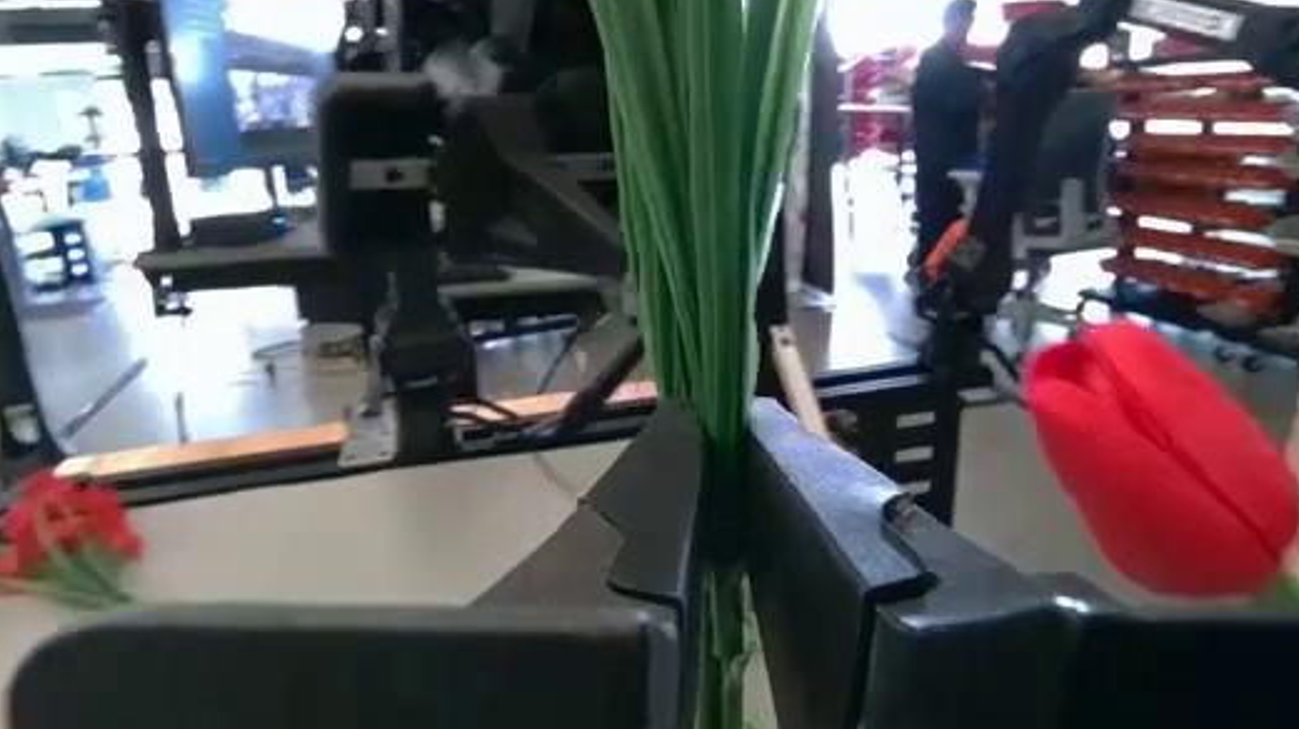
The actual length of the red tulip @ 1167,463 is close to 2 inches.
From the lens, the red tulip @ 1167,463 is about 5 inches away.
Edge to edge, the red tulip @ 1167,463 spans 1 inch.
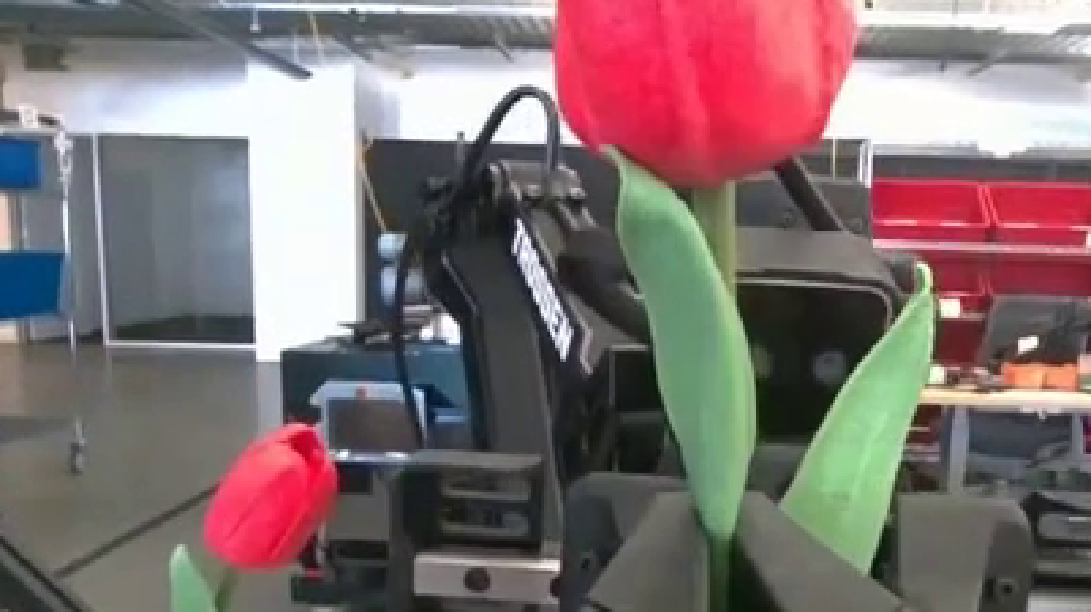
From the lens, the red flower @ 267,512 is about 10 inches away.
Edge to edge, the red flower @ 267,512 spans 1 inch.
